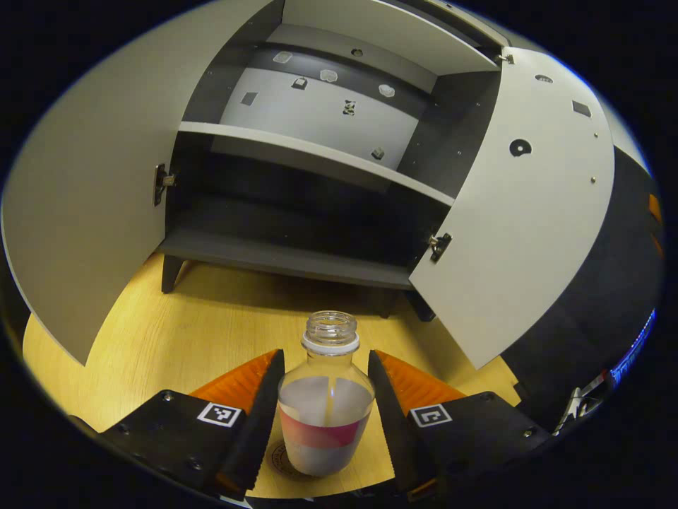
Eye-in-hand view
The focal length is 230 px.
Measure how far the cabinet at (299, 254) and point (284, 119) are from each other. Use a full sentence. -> Taking depth into account, the cabinet at (299, 254) and point (284, 119) are 38.0 centimeters apart.
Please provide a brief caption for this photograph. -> Gripper holding a bottle before an open cabinet
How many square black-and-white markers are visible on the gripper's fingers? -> Two markers
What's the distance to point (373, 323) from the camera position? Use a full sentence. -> Judging by eye, point (373, 323) is 44.5 centimeters from the camera.
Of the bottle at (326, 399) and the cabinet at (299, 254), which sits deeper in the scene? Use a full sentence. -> Depth comparison of the bottle at (326, 399) and the cabinet at (299, 254): the farther is the cabinet.
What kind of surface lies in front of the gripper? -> It is a pale yellowish surface with a wood-like appearance.
